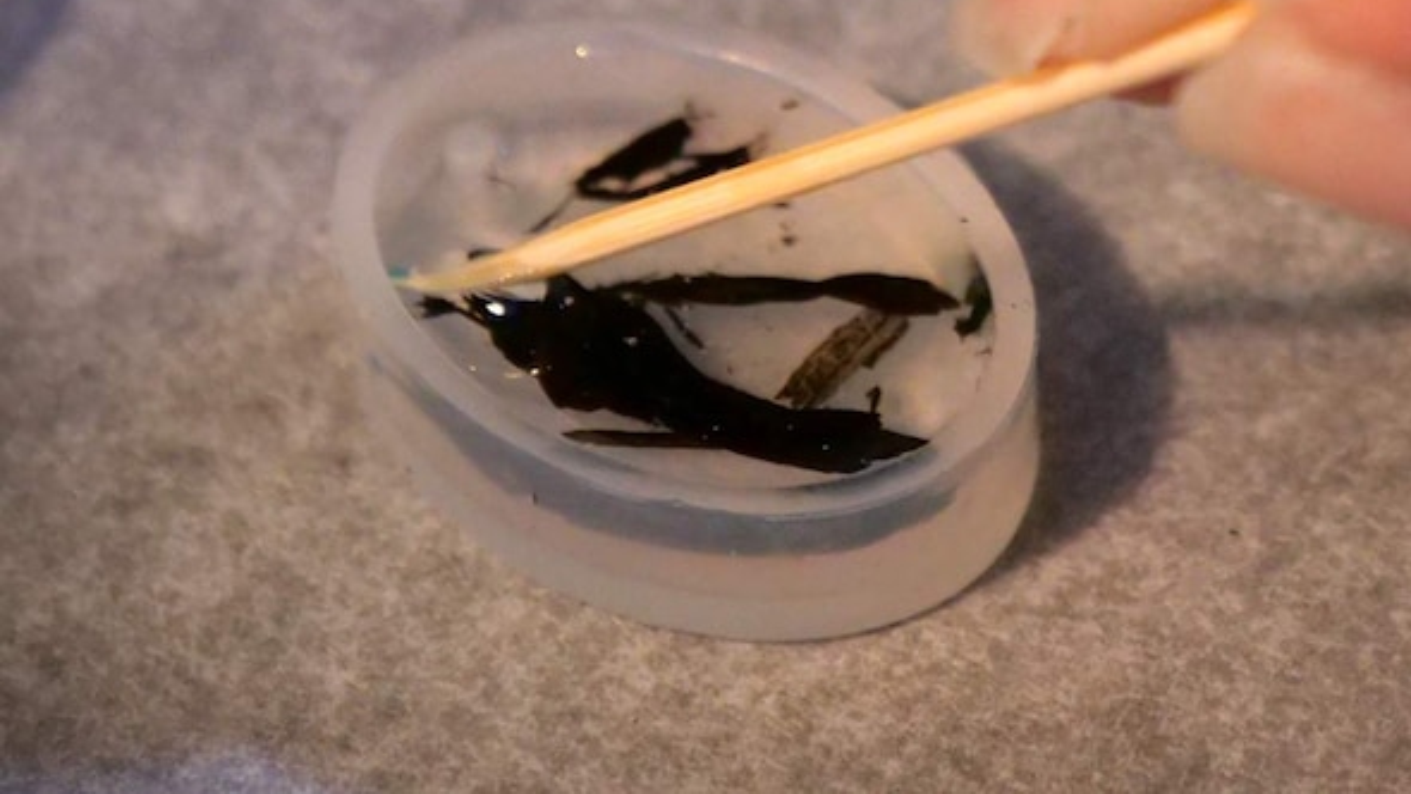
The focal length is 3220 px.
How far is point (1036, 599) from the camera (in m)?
0.14
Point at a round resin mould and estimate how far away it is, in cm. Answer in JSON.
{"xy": [630, 465], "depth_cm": 13.2}
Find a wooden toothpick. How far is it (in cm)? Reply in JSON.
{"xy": [845, 154], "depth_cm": 13.2}
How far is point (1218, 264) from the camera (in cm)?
15.3
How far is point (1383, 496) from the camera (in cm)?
14.4
